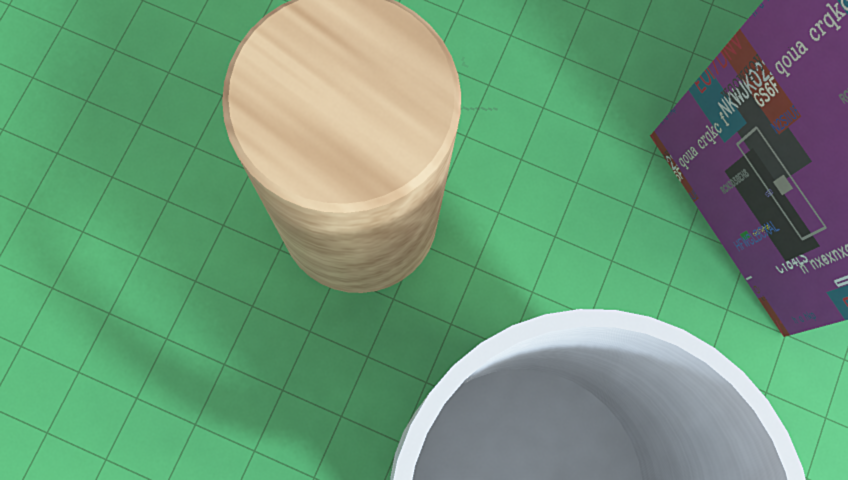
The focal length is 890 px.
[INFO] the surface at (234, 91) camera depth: 16 cm
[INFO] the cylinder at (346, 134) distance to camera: 16 cm
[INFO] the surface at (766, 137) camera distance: 20 cm
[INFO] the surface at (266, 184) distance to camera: 16 cm
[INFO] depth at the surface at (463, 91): 26 cm
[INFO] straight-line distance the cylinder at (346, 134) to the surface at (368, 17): 2 cm
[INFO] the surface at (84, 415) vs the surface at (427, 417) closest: the surface at (427, 417)
